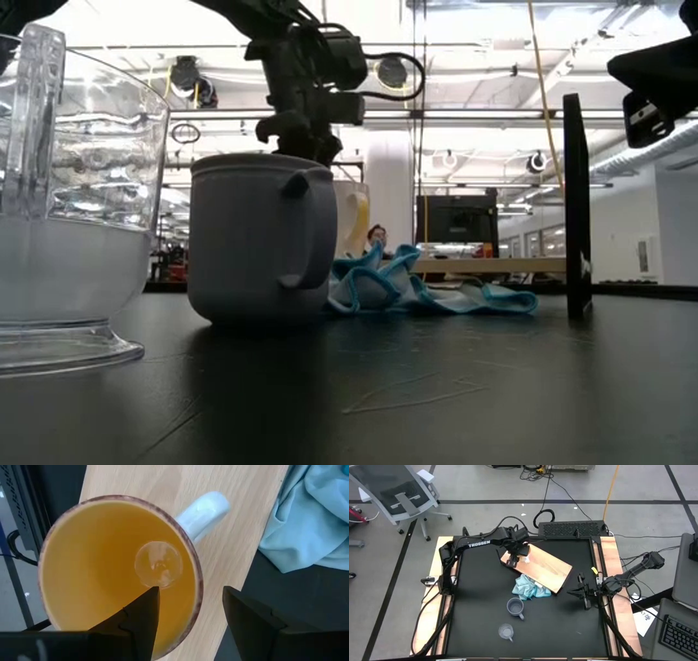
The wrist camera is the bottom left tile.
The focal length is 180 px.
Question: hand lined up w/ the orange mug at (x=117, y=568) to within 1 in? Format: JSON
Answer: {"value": false}

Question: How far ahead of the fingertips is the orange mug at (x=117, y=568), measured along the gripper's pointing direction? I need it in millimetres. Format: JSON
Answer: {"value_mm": 41}

